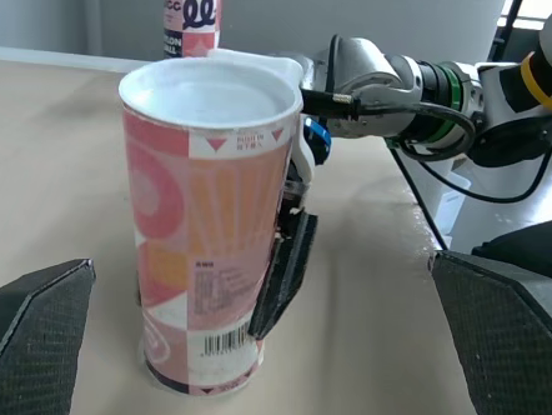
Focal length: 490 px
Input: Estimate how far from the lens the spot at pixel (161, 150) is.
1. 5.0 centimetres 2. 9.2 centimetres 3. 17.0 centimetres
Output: 3. 17.0 centimetres
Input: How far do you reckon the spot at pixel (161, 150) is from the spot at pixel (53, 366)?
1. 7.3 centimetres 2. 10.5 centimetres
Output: 2. 10.5 centimetres
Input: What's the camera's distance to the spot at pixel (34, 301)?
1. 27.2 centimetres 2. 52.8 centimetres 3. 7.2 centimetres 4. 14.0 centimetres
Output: 3. 7.2 centimetres
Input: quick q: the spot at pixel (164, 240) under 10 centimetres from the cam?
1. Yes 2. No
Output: 2. No
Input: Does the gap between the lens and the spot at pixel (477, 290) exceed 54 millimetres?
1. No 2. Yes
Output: 2. Yes
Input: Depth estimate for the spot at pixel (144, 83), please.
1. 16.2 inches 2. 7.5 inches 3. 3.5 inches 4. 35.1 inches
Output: 2. 7.5 inches
